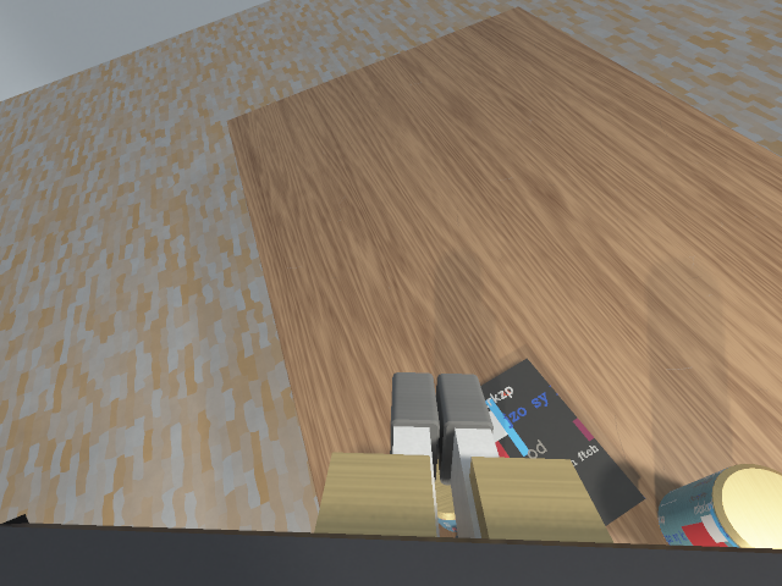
distance, fingertips to the spot at pixel (708, 513) = 323 millimeters
tip-to-book offset = right 158 millimeters, down 232 millimeters, forward 265 millimeters
gripper-frame in-plane gripper move to the can near (726, 509) = right 223 millimeters, down 179 millimeters
the spot at pixel (556, 434) from fingertips, gripper axes = right 161 millimeters, down 231 millimeters, forward 266 millimeters
the spot at pixel (644, 449) sideways distance from gripper = right 248 millimeters
the spot at pixel (644, 449) vertical offset from gripper line, gripper frame = down 238 millimeters
